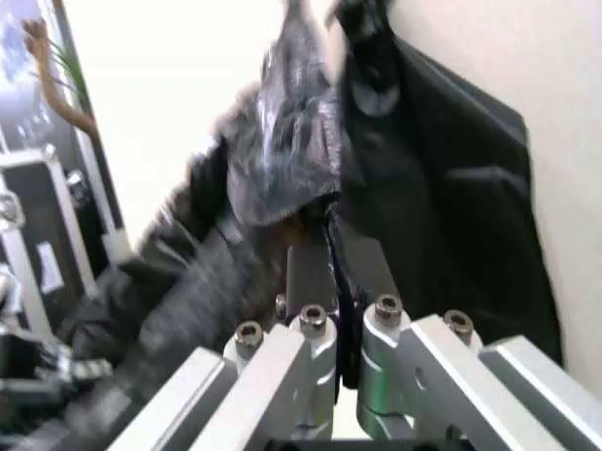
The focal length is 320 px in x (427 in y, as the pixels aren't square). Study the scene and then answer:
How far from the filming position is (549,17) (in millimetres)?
290

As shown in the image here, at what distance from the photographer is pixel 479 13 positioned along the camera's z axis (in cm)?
31.5

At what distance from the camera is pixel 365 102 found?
1.210 feet

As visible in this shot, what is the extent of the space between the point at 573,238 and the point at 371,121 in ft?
0.72

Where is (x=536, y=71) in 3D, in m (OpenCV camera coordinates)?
(0.222, -0.109, 0.301)

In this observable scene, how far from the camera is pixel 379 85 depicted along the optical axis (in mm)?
358

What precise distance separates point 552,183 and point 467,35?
0.455 ft

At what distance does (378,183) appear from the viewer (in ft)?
1.26

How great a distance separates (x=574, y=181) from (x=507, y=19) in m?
0.13

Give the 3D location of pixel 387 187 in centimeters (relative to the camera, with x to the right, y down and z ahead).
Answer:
(10.4, -3.4, 38.1)

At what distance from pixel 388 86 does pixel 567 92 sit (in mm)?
161

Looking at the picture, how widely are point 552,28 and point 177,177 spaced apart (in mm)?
549

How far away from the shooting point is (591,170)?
0.968ft

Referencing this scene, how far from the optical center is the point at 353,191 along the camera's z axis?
39.2cm

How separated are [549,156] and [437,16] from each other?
0.15 meters

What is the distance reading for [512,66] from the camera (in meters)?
0.31

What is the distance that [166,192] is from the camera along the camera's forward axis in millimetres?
604

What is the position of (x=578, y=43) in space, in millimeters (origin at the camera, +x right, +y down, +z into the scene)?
(245, -121, 283)
